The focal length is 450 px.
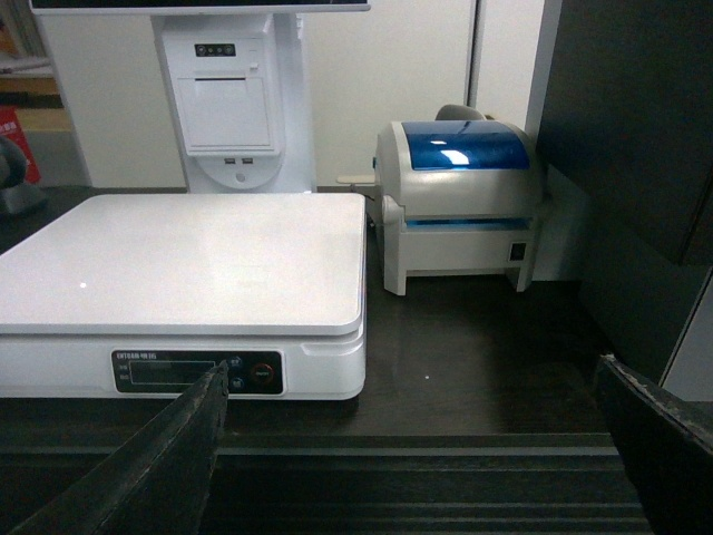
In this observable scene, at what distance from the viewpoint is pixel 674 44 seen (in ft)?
0.85

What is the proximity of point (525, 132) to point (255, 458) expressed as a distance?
43.9 centimetres

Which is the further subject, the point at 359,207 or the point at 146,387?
the point at 359,207

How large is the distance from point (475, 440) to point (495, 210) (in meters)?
0.24

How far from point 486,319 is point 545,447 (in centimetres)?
16.0

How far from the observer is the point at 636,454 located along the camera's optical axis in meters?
0.09

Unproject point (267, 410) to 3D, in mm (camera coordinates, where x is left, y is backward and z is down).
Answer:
(80, -373, 111)

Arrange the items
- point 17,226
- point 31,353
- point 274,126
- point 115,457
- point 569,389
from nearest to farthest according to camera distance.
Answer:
point 115,457, point 31,353, point 569,389, point 274,126, point 17,226

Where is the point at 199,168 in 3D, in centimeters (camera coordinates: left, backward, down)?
(23.1, -63.0, -15.2)

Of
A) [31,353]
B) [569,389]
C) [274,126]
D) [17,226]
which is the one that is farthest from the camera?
[17,226]

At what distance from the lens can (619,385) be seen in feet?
0.29

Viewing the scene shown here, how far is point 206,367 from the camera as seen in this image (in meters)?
0.34

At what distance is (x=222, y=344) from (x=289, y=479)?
133 mm

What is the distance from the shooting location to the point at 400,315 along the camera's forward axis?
49.6 centimetres

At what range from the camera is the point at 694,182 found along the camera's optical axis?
0.799ft

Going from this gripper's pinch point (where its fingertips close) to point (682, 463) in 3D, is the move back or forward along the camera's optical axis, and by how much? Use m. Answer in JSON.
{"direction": "back", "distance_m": 0.026}

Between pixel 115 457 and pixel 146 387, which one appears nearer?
pixel 115 457

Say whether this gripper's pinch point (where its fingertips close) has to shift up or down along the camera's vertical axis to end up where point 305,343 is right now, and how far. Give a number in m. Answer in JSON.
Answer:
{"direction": "down", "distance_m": 0.028}

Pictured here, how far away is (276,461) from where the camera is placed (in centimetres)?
36.7

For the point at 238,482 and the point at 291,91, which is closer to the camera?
the point at 238,482

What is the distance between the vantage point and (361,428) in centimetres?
36.1

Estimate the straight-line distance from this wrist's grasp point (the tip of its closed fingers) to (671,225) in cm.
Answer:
24.0

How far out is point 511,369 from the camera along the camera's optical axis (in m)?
0.42

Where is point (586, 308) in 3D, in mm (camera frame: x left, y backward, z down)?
(-248, -502, 35)

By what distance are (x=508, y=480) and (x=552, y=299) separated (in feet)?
0.73

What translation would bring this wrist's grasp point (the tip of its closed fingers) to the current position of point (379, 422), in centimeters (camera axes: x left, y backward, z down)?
(-0.3, -26.5, 9.6)

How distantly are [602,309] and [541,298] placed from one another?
0.229ft
